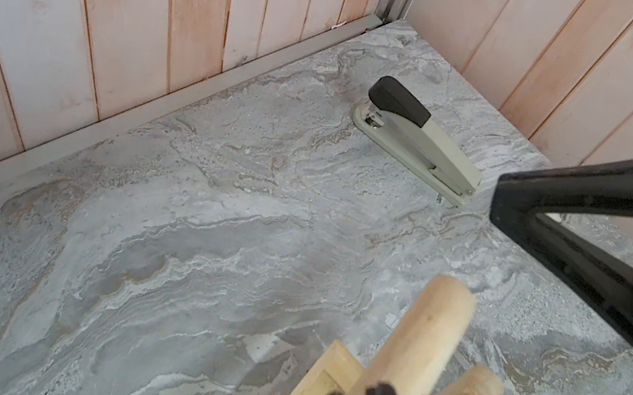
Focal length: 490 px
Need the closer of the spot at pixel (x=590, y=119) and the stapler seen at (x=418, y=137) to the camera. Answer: The closer one is the stapler seen at (x=418, y=137).
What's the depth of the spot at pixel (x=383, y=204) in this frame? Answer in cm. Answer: Its depth is about 47.6 centimetres.
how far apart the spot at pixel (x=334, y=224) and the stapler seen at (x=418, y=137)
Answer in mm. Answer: Looks like 121 millimetres.
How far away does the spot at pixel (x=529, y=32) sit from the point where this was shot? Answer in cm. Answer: The spot at pixel (x=529, y=32) sits about 55.9 centimetres away.
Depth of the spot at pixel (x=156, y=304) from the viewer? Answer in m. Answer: Close to 0.377 metres.
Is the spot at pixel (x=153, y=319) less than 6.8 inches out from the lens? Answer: No.
